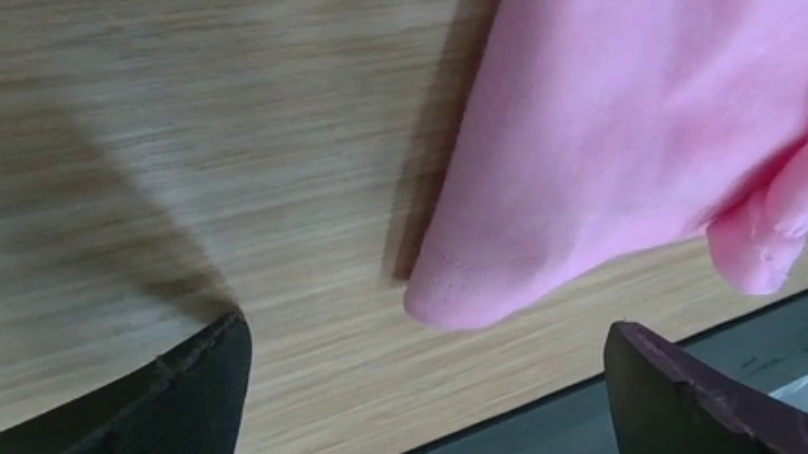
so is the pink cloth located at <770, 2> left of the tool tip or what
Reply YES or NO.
NO
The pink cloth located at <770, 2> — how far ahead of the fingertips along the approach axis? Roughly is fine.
4 cm more.
